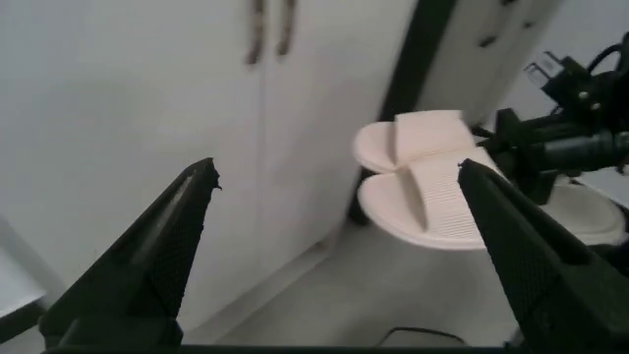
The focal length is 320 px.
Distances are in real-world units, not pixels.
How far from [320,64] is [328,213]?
41.6 cm

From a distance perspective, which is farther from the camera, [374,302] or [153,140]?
[374,302]

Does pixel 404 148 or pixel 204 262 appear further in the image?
pixel 204 262

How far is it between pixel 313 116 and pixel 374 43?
15.9cm

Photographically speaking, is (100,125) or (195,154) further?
(195,154)

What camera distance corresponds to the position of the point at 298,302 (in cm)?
87.7

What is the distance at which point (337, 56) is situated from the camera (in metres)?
0.459

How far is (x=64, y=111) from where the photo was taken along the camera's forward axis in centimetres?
24.8

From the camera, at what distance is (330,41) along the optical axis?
43.2cm

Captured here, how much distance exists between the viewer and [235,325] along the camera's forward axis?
2.613 ft

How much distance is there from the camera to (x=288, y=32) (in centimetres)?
36.5

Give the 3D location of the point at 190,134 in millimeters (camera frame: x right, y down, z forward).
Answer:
(-132, -52, 349)

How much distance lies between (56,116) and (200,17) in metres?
0.146

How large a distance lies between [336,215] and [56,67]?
669mm

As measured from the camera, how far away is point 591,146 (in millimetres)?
272

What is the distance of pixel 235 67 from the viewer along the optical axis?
0.344m

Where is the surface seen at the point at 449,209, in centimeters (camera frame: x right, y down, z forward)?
(12.2, 2.5, 27.7)
